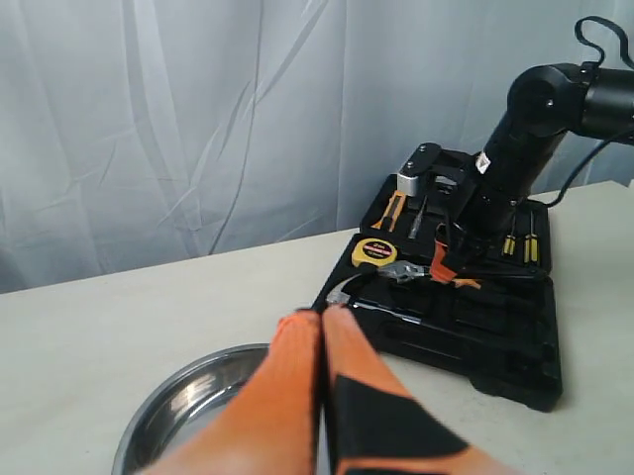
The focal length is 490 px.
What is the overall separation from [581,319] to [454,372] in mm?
218

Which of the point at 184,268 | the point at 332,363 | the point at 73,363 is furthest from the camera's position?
the point at 184,268

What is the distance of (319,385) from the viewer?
9.7 centimetres

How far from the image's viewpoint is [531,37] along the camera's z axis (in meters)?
0.85

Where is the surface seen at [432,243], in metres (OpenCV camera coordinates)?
(0.172, 0.041, 0.724)

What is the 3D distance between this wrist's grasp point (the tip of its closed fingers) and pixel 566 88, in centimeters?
40.2

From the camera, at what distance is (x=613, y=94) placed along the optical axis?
0.41 m

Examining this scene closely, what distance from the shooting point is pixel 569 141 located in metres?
1.00

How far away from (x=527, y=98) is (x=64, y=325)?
56.1cm

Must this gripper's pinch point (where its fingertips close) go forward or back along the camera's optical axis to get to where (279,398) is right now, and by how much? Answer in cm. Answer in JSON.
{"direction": "back", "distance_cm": 4.2}

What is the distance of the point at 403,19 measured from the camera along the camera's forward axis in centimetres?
74.8

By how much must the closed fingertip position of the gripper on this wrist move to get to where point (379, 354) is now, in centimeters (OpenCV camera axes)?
(7.1, 12.6, 43.9)

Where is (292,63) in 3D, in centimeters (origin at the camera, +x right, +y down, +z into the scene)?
(-3.5, -22.7, 72.9)

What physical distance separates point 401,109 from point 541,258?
331 millimetres

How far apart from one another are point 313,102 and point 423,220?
26.0 cm

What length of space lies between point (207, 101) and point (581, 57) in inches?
27.47

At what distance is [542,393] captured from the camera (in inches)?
19.39

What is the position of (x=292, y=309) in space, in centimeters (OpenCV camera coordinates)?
(-2.9, 11.8, 62.0)

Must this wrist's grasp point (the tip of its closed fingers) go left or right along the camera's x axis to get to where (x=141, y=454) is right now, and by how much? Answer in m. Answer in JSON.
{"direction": "left", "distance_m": 0.150}

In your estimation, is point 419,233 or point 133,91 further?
point 419,233

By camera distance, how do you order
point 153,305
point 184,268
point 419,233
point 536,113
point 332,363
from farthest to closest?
point 419,233 → point 184,268 → point 153,305 → point 536,113 → point 332,363

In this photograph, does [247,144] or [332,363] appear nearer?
[332,363]

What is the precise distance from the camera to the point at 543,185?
104.8cm

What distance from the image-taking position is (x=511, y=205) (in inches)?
20.88

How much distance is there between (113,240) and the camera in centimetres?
76.7

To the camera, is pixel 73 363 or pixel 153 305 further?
pixel 153 305

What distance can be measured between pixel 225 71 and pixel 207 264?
0.906 ft
